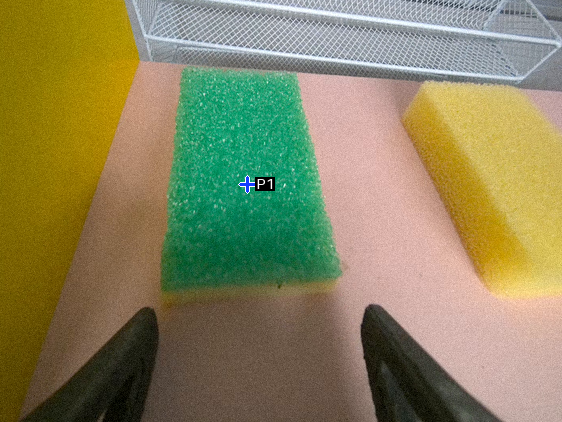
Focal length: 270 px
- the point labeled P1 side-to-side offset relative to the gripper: left: 5 millimeters
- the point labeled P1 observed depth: 114 millimeters
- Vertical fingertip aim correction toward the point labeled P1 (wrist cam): up
